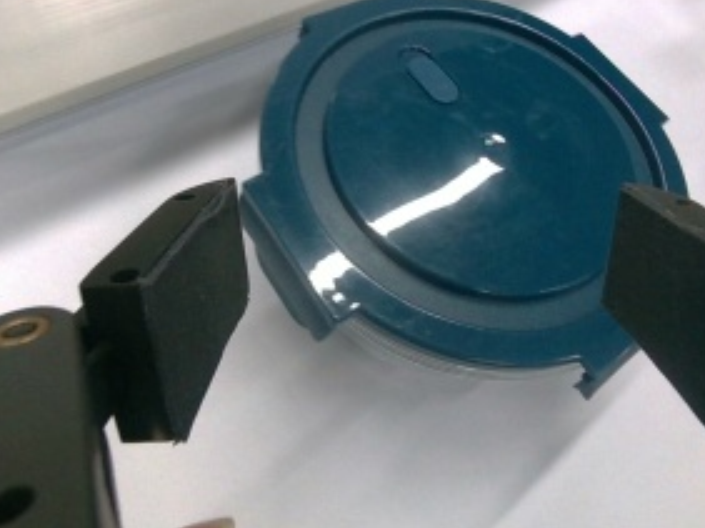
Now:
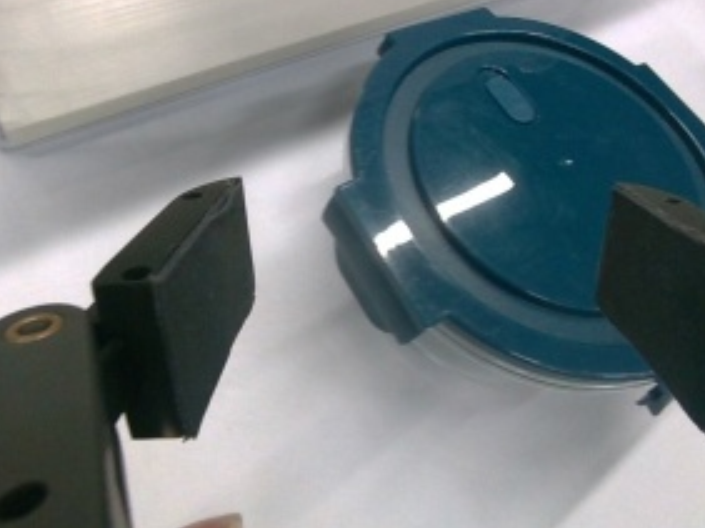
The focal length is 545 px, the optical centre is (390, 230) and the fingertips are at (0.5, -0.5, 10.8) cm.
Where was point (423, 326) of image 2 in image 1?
[334, 321]
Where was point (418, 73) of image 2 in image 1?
[336, 58]
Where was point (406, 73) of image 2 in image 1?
[323, 59]
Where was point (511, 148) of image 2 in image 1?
[432, 131]
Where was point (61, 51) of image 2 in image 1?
out of view
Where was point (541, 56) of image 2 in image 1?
[467, 32]
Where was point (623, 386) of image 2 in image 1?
[552, 373]
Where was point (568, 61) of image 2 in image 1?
[497, 35]
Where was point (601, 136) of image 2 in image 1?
[530, 112]
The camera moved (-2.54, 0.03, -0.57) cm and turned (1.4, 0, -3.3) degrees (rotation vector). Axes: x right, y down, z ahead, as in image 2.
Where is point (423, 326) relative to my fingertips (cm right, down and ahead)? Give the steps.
Match in image 1: (334, 321)
Lens distortion: small
Corrected for the turn = (334, 321) rotated by (-1.4, 0, 3.3) degrees = (328, 331)
Disparity in x = 328 - 423 = -95 px
Pixels from centre = 328 - 390 = -62 px
Depth = (focal length * move right - pixels from centre * move ahead) / disparity = (545 * (-2.54) - (-62) * (-0.57)) / (-95) = (-1384.3 - 35.34) / (-95) = -1419.64 / (-95) = 14.9 cm
Right of the camera = (x - centre x) * depth / focal length = (423 - 390) * 14.9 / 545 = 0.9 cm
Down from the camera = (y - centre y) * depth / focal length = (326 - 230) * 14.9 / 545 = 2.6 cm
Offset = (right, down, depth) - fingertips = (0.9, 2.6, 14.9) - (0.5, -0.5, 10.8) = (0.4, 3.1, 4.1) cm
Between the fingers? no
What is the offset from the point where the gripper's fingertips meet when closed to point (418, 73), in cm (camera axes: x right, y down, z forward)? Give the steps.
Match in image 1: (336, 58)
Lens distortion: small
Corrected for the turn = (336, 58) rotated by (-1.4, 0, 3.3) degrees = (346, 70)
Disparity in x = 346 - 418 = -72 px
Pixels from centre = 346 - 390 = -44 px
Depth = (focal length * move right - pixels from centre * move ahead) / disparity = (545 * (-2.54) - (-44) * (-0.57)) / (-72) = (-1384.3 - 25.08) / (-72) = -1409.38 / (-72) = 19.6 cm
Right of the camera = (x - centre x) * depth / focal length = (418 - 390) * 19.6 / 545 = 1.0 cm
Down from the camera = (y - centre y) * depth / focal length = (73 - 230) * 19.6 / 545 = -5.6 cm
Offset = (right, down, depth) - fingertips = (1.0, -5.6, 19.6) - (0.5, -0.5, 10.8) = (0.5, -5.1, 8.8) cm
Between the fingers? no
